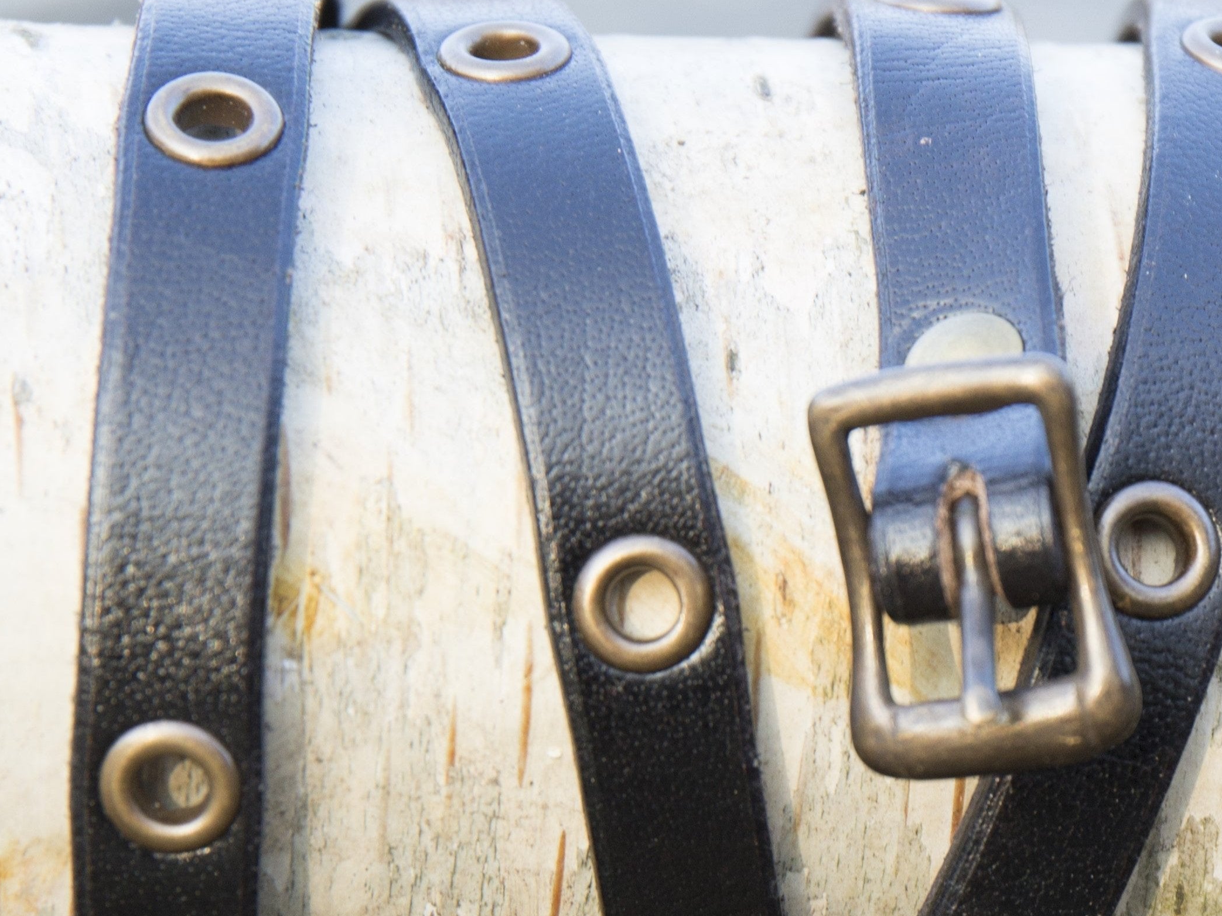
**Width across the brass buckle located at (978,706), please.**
0.016 m

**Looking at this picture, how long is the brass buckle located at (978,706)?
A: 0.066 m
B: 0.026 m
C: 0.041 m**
B

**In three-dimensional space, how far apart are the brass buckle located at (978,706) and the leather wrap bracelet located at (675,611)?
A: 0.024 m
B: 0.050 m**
A

